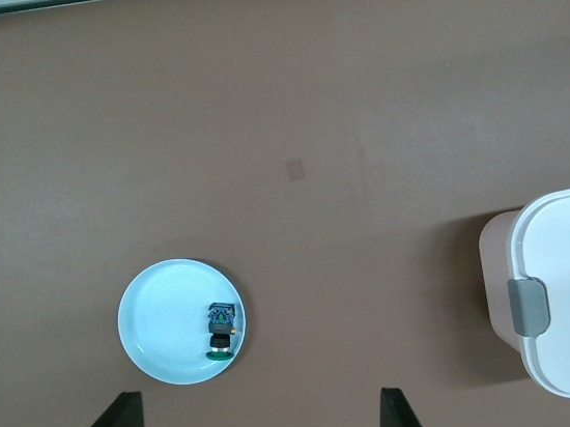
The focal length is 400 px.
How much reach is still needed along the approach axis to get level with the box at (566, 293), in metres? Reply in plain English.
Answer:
The approach-axis offset between the TCP and the box at (566, 293) is 0.279 metres.
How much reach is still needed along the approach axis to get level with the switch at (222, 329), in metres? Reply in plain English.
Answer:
The approach-axis offset between the TCP and the switch at (222, 329) is 0.396 metres.
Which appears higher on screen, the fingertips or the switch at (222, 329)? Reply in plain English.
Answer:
The switch at (222, 329) is higher in the image.
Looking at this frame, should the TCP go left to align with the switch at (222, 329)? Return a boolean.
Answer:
True
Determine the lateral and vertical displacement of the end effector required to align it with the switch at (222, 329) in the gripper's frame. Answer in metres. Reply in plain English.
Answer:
To line the gripper up with the switch at (222, 329) in its own frame, it should move 0.085 metres to the left and 0.091 metres down.
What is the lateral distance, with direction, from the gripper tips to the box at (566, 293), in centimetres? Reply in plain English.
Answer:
The off-center distance of the box at (566, 293) from the gripper centerline is 31.8 centimetres to the right.
